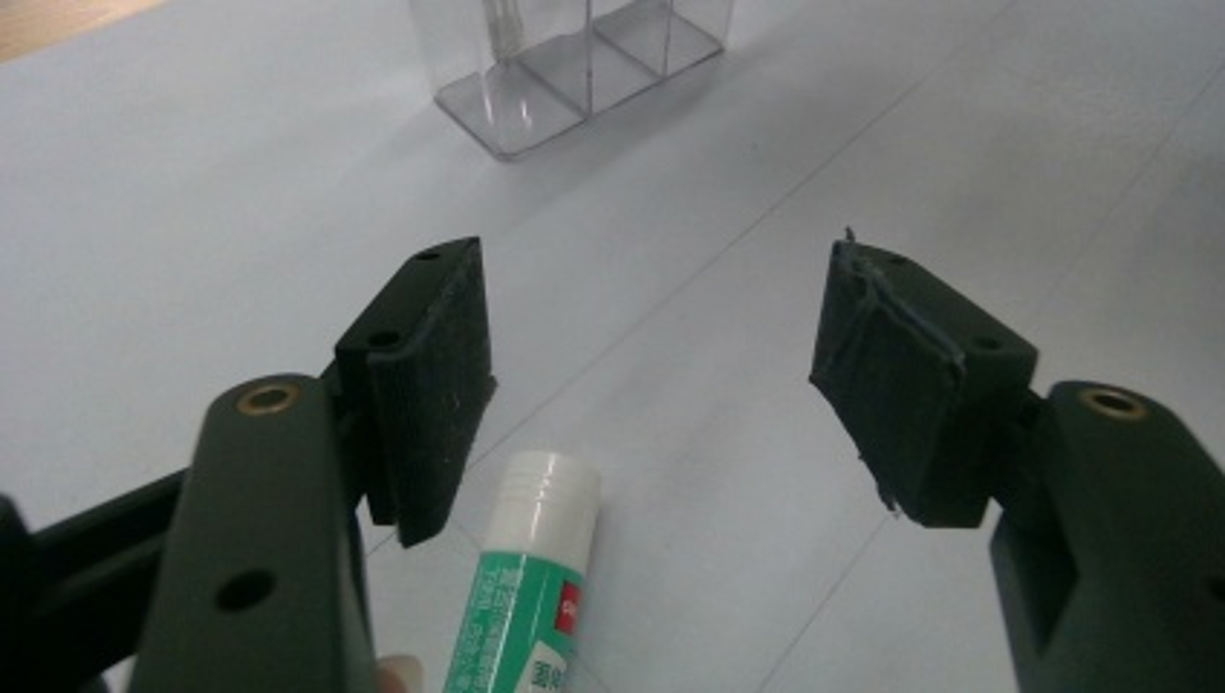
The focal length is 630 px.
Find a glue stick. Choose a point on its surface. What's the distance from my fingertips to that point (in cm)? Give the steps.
Where the fingertips would meet: at (640, 319), depth ≈ 10.8 cm
Glue stick: at (527, 578), depth ≈ 13.7 cm
Forward = object depth − fingertip depth = 13.7 − 10.8 = 2.9 cm
Right of the fingertips ≈ -2.3 cm
Down from the fingertips ≈ 5.6 cm
Straight-line distance = √(forward² + right² + down²) = √(2.9² + (-2.3)² + 5.6²) = 6.7 cm
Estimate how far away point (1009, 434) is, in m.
0.08
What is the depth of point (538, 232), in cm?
22.5
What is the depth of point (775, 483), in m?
0.17
